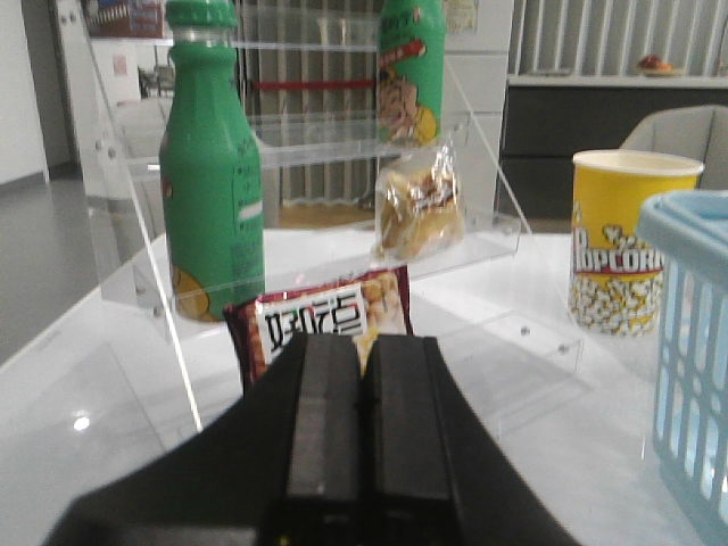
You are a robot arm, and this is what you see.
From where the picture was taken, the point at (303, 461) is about 7.6 centimetres away.
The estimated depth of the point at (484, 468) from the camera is 7.7 centimetres.
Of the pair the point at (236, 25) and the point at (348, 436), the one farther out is the point at (236, 25).
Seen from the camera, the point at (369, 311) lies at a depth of 39.5 centimetres.
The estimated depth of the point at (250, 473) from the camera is 7.1 centimetres.
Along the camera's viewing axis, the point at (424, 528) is 7.1 centimetres out.
